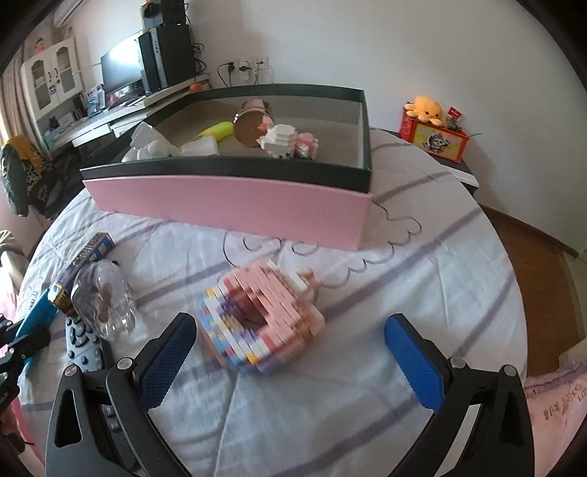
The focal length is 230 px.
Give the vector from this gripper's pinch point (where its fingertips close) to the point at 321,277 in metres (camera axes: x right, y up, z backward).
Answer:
(0.018, 0.021, -0.001)

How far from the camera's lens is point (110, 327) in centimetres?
9.6

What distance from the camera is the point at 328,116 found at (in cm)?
27.5

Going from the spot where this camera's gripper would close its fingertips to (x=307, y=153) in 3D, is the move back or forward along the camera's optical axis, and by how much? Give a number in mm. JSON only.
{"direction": "forward", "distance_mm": 65}

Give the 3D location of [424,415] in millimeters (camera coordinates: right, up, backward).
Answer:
(67, -82, -74)

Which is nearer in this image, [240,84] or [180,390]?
[180,390]

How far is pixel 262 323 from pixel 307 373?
3.3cm

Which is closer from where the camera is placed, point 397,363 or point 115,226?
point 397,363

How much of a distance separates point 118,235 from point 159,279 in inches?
3.18

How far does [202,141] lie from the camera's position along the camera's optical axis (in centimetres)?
20.5

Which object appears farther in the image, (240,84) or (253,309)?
(240,84)

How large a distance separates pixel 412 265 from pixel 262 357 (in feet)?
0.352

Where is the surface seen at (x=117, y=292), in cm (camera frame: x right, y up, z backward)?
(-10.6, -2.5, -10.9)

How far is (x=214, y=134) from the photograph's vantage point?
0.779 ft

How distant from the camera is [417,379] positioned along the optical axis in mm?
68

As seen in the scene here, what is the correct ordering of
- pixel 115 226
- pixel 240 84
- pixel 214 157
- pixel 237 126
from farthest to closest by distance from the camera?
pixel 240 84
pixel 237 126
pixel 115 226
pixel 214 157

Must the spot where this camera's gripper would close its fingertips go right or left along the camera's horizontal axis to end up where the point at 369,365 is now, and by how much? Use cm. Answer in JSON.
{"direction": "right", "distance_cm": 3.9}

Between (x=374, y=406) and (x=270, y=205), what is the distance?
0.123 m

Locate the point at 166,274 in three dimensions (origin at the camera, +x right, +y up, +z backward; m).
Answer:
(-0.083, -0.016, -0.137)

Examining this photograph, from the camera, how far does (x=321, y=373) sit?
0.315 feet

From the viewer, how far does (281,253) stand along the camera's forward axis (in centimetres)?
14.4

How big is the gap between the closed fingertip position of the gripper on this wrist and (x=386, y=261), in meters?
0.068

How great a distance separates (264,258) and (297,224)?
30 millimetres

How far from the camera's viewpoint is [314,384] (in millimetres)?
93

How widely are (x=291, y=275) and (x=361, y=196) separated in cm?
5.4

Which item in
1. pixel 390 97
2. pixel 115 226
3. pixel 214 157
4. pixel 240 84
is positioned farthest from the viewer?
pixel 240 84

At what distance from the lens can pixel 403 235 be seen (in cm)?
14.7
